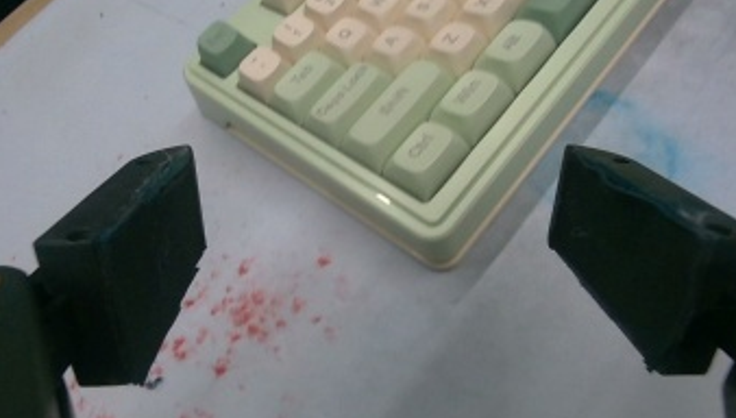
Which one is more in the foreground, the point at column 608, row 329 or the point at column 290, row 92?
the point at column 608, row 329
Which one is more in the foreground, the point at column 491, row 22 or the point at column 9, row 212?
the point at column 491, row 22
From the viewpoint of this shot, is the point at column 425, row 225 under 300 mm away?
yes
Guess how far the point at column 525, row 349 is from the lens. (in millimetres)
approx. 133 mm
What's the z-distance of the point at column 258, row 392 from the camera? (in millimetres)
approx. 150 mm
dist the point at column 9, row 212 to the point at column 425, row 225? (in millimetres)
approx. 224 mm
